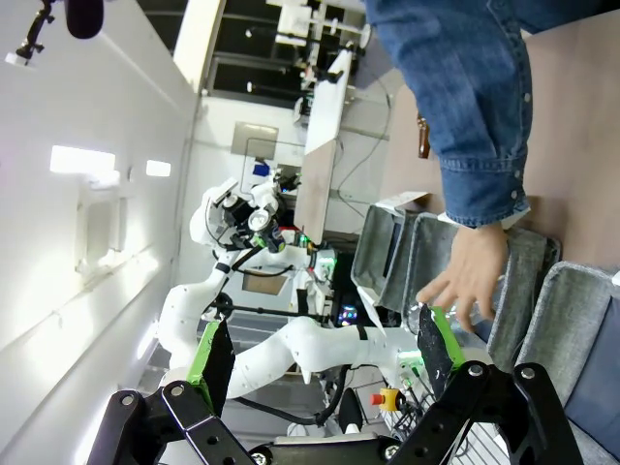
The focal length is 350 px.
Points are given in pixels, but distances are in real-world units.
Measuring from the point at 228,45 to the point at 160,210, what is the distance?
3.347 m

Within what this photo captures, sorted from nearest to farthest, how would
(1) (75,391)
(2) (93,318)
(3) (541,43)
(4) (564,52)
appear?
(4) (564,52) → (3) (541,43) → (1) (75,391) → (2) (93,318)

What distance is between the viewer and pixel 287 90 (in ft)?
19.033

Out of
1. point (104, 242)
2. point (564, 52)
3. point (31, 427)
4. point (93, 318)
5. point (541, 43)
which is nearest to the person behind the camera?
point (564, 52)

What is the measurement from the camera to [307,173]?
258.4 cm

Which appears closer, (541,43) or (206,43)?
(541,43)

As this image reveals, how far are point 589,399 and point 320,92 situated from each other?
2573mm

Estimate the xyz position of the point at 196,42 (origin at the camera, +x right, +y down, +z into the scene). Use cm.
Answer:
(-200.3, -347.0, 532.8)

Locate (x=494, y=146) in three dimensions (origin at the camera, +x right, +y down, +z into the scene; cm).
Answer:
(18.1, -9.1, 30.8)

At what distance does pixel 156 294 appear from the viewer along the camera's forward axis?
4.787 metres

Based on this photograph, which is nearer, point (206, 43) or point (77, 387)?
point (77, 387)

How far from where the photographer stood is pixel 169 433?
0.099 m

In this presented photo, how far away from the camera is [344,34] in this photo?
4668 mm

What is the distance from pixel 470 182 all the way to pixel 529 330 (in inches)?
6.85

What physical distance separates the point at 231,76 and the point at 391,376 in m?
5.976

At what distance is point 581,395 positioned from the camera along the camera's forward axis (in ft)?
1.006

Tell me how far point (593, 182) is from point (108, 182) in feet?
11.073

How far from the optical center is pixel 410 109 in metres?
0.955

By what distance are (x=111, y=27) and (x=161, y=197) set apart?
2625 mm

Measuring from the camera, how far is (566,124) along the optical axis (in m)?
0.392

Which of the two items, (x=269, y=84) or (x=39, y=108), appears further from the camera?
(x=269, y=84)

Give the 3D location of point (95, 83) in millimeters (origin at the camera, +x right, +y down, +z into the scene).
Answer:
(-1716, -1246, 2268)

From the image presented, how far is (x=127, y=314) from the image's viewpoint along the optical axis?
3610 mm
